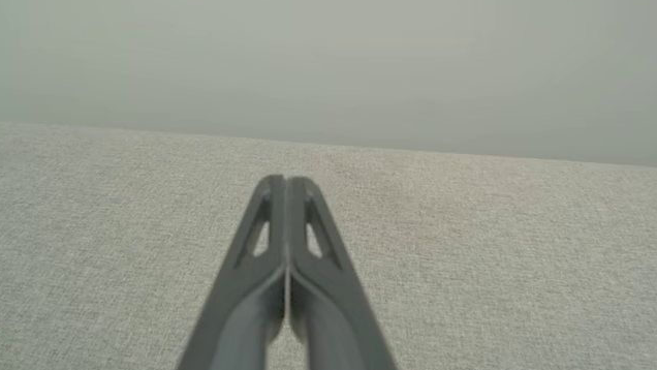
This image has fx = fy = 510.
Which is more close to camera, the spot at pixel [655, 207] or the spot at pixel [59, 243]? -> The spot at pixel [59, 243].
What is the true 3D distance from the spot at pixel [158, 119] to the spot at pixel [59, 243]? Report lengths in mm. Roughly is fine. -> 384 millimetres.
How much distance lies between the spot at pixel [131, 87] and the spot at pixel [655, 207], point to point? Report lengths in mm. Roughly is fine. -> 557 millimetres.
Quick one: depth of the spot at pixel [131, 87]? Report lengths in mm. Roughly is fine. -> 627 millimetres.
